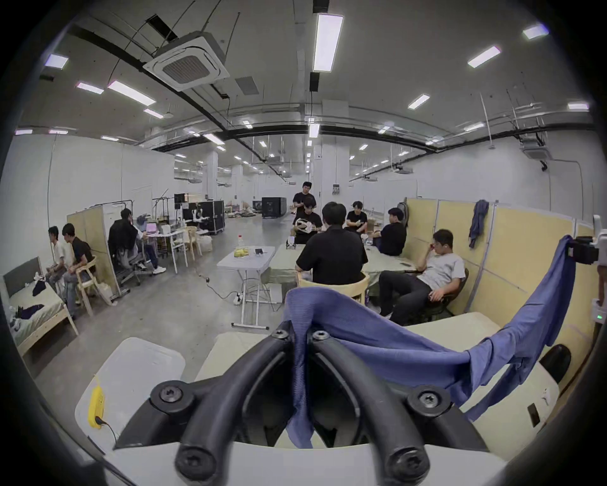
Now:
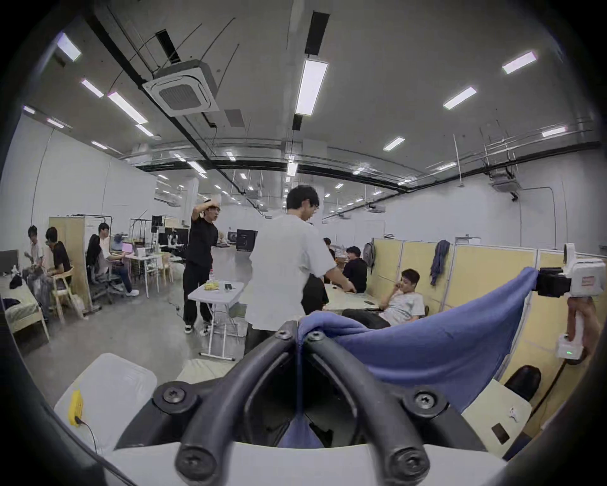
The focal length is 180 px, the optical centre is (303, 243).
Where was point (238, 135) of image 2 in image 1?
[253, 103]
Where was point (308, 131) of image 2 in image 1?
[326, 91]
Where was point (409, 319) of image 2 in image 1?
[449, 282]
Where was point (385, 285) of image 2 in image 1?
[421, 247]
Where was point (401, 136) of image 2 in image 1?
[426, 94]
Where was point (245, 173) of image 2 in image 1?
[264, 140]
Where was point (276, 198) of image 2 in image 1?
[299, 163]
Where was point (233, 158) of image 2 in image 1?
[251, 126]
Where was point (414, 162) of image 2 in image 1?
[441, 121]
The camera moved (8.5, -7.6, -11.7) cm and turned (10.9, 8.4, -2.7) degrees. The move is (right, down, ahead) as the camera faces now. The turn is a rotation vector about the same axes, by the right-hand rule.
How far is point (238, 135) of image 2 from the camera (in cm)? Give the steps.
Same point in image 1: (253, 103)
Lens distortion: too large to triangulate
Depth by eye ≈ 606.2 cm
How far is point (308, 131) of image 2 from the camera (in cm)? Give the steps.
Same point in image 1: (326, 91)
Lens distortion: too large to triangulate
Depth by eye ≈ 591.8 cm
